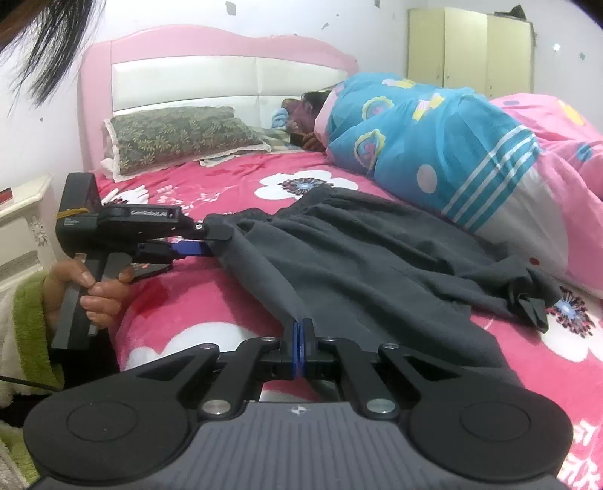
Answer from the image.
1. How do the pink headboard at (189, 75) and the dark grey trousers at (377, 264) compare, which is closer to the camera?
The dark grey trousers, it seems.
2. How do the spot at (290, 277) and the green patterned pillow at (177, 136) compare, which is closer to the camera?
The spot at (290, 277), it seems.
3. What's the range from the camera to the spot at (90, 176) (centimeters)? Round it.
Roughly 22 centimeters.
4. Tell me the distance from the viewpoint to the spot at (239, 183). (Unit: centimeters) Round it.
It's 66 centimeters away.
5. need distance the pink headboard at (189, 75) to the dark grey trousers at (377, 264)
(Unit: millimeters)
Looks like 1030 millimeters.
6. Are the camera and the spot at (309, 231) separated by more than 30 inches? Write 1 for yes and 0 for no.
0
